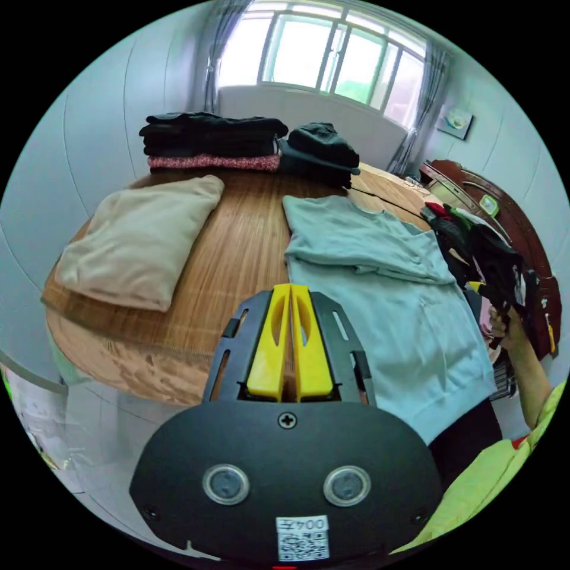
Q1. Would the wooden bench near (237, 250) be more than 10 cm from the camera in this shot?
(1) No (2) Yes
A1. (2)

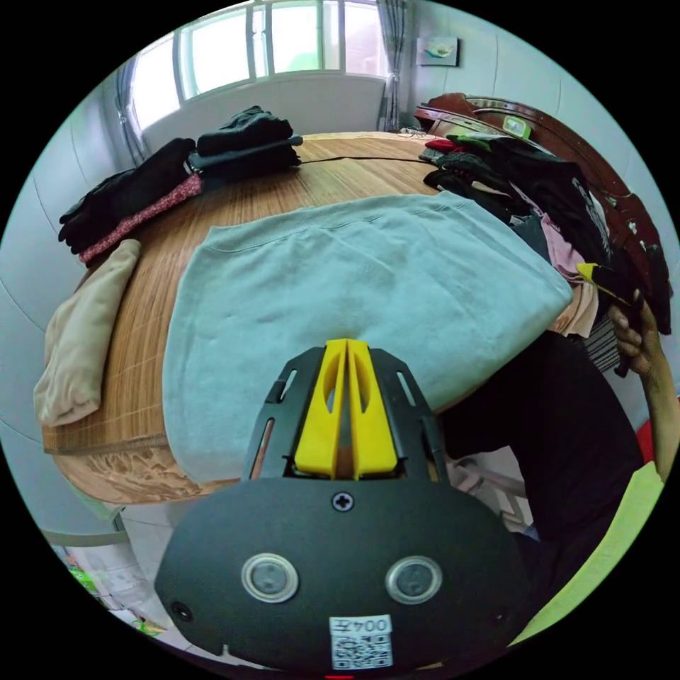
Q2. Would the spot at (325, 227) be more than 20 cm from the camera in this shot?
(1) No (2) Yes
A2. (2)

